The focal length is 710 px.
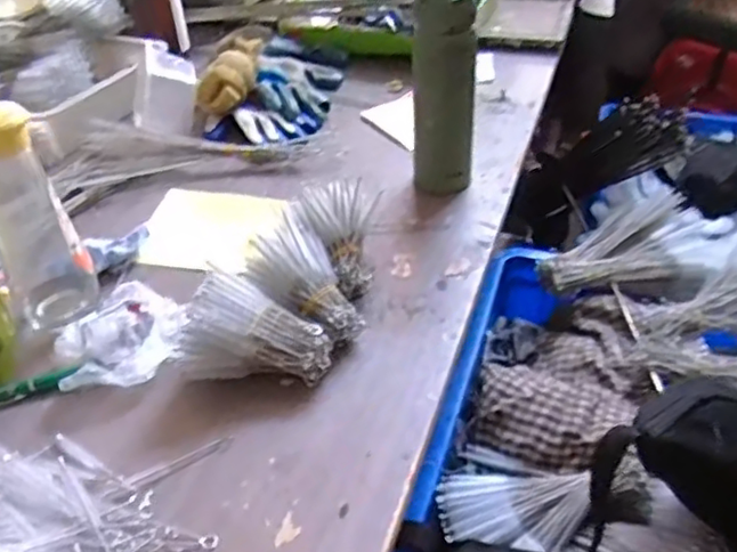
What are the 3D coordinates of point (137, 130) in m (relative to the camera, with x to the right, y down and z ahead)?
(-0.270, -0.170, 0.830)

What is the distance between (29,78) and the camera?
35.14 inches

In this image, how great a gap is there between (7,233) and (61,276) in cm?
8.1

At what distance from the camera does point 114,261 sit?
685mm

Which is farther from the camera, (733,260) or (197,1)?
(197,1)

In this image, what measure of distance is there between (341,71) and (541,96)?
0.282m

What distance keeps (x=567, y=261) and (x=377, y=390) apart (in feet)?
1.225

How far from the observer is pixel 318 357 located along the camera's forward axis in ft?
1.823

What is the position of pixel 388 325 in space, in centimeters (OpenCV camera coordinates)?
(1.7, 4.2, 61.4)

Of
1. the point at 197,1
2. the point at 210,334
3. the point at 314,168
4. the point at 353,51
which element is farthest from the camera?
the point at 197,1

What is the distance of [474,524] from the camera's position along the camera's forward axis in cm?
60.8

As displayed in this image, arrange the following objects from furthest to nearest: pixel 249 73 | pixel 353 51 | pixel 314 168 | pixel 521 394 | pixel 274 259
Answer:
pixel 353 51, pixel 249 73, pixel 314 168, pixel 521 394, pixel 274 259

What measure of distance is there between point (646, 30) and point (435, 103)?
98.4 cm

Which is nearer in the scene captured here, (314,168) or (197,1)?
(314,168)

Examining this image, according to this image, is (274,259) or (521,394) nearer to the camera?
(274,259)

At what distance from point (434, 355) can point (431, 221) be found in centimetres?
18.5

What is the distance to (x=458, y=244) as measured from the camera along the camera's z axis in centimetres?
69.5

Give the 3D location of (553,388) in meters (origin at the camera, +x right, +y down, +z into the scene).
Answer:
(0.179, 0.108, 0.691)

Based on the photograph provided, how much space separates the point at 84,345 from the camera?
1.931 ft

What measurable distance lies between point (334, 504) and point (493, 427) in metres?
0.251

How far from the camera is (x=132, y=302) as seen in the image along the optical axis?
616 millimetres

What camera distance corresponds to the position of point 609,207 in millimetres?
980

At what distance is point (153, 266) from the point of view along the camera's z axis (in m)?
0.705
